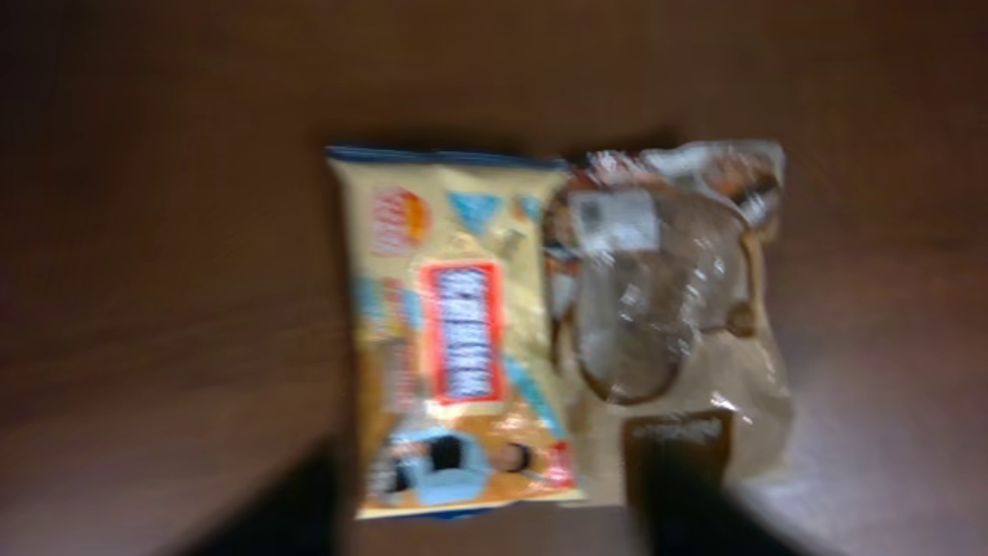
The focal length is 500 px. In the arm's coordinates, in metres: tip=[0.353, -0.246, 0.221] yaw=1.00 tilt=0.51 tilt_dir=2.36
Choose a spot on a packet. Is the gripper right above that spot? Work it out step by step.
Packet: pixel (465, 437)
Going straight down, the gripper lands at: (452, 351)
Offset right in the picture ≈ 0.008 m
Offset up in the picture ≈ -0.050 m
Picture right, in the arm's axes = (cos(yaw), sin(yaw)) = (cos(1.00), sin(1.00)) = (0.540, 0.841)
Picture up, in the arm's axes = (-sin(yaw), cos(yaw)) = (-0.841, 0.540)
Move = offset right × picture right + offset up × picture up = 0.008 × (0.540, 0.841) + (-0.050) × (-0.841, 0.540) = (0.046, -0.020) m
New position = tip + move = (0.353, -0.246) + (0.046, -0.020) = (0.399, -0.266) m
Length of the move = √(0.046² + (-0.020)²) = 0.050 m
Lined up (within 0.02 m)? 0.050 ≥ 0.02, so no
